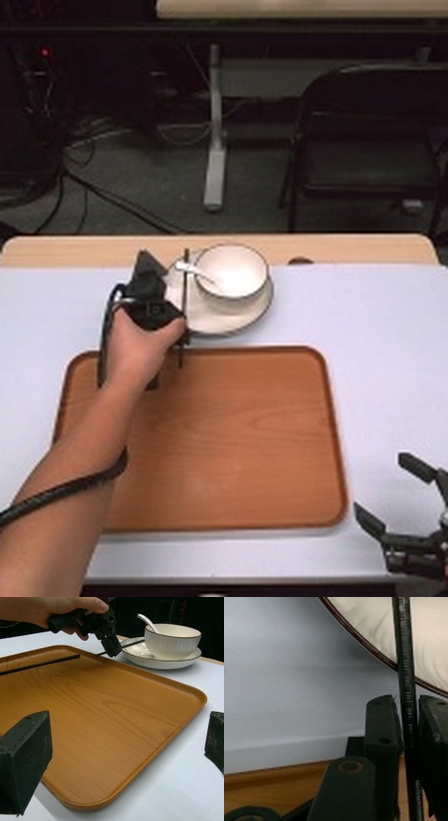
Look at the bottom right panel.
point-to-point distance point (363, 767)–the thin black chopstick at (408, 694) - 3 cm
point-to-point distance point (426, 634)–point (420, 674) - 2 cm
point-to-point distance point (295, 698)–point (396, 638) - 5 cm
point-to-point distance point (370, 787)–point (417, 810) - 3 cm
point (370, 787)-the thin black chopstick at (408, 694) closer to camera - point (370, 787)
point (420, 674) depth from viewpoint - 11 cm
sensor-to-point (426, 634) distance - 13 cm
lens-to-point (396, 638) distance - 8 cm
